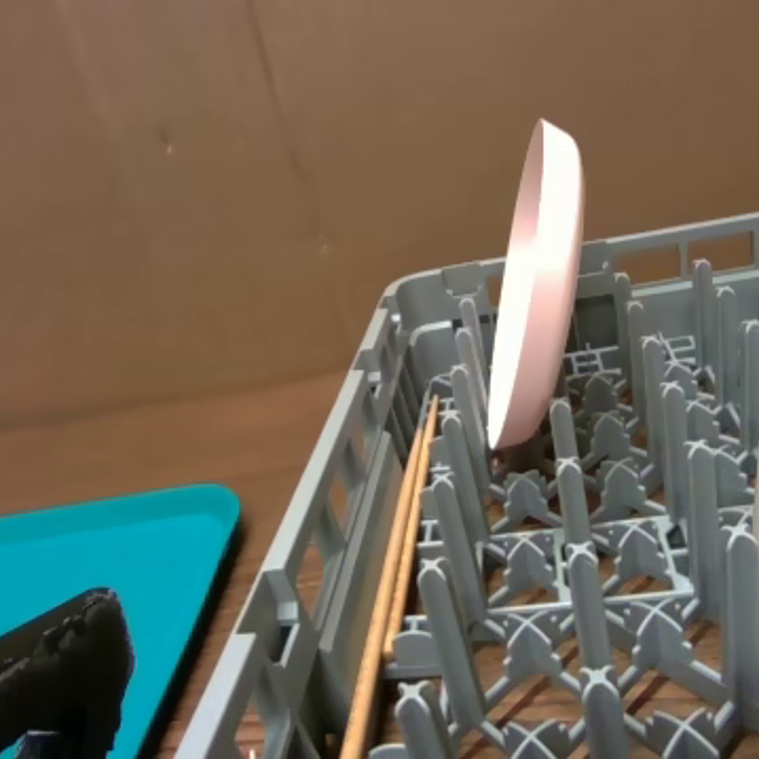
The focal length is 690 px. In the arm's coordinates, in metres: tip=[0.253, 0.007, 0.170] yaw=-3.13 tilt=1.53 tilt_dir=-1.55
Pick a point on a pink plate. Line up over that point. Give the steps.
Pink plate: at (540, 252)
Going straight down, the gripper lands: below the picture
Offset right in the picture ≈ 0.033 m
Offset up in the picture ≈ 0.226 m
Picture right, in the arm's axes = (cos(yaw), sin(yaw)) = (cos(-3.13), sin(-3.13)) = (-1.000, -0.012)
Picture up, in the arm's axes = (-sin(yaw), cos(yaw)) = (0.012, -1.000)
Move = offset right × picture right + offset up × picture up = 0.033 × (-1.000, -0.012) + 0.226 × (0.012, -1.000) = (-0.030, -0.226) m
Goal = tip + move = (0.253, 0.007) + (-0.030, -0.226) = (0.223, -0.219) m
Length of the move = √((-0.030)² + (-0.226)²) = 0.228 m
Lined up to begin with (within 0.02 m)? 0.228 ≥ 0.02, so no
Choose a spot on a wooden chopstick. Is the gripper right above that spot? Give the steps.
Wooden chopstick: at (371, 656)
Going straight down, the gripper lands: below the picture
Offset right in the picture ≈ -0.067 m
Offset up in the picture ≈ 0.136 m
Picture right, in the arm's axes = (cos(yaw), sin(yaw)) = (cos(-3.13), sin(-3.13)) = (-1.000, -0.012)
Picture up, in the arm's axes = (-sin(yaw), cos(yaw)) = (0.012, -1.000)
Move = offset right × picture right + offset up × picture up = -0.067 × (-1.000, -0.012) + 0.136 × (0.012, -1.000) = (0.069, -0.135) m
Goal = tip + move = (0.253, 0.007) + (0.069, -0.135) = (0.322, -0.128) m
Length of the move = √(0.069² + (-0.135)²) = 0.152 m
Lined up (within 0.02 m)? 0.152 ≥ 0.02, so no
